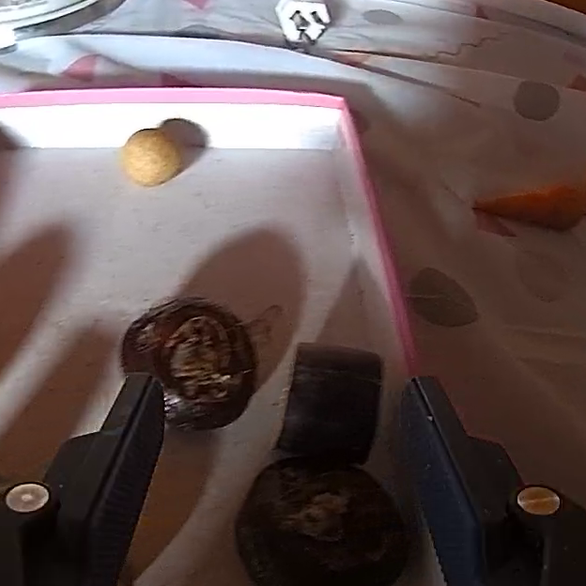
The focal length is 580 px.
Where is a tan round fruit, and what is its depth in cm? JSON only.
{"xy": [151, 158], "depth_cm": 24.1}
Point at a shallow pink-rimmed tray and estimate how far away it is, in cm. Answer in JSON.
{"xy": [21, 238], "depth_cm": 22.6}
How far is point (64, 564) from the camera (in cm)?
6.5
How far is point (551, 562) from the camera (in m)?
0.061
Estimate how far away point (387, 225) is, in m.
0.252
